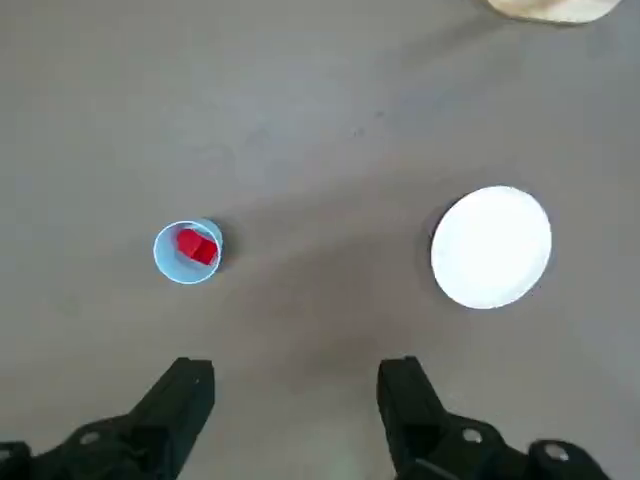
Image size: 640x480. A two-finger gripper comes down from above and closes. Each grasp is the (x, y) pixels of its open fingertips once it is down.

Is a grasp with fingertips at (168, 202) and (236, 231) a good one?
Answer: No

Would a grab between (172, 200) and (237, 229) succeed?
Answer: No

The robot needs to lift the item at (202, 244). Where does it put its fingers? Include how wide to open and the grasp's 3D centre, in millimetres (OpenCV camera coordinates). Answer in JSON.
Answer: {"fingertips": [[168, 221], [220, 268]], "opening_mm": 90, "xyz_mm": [-168, 2, 506]}

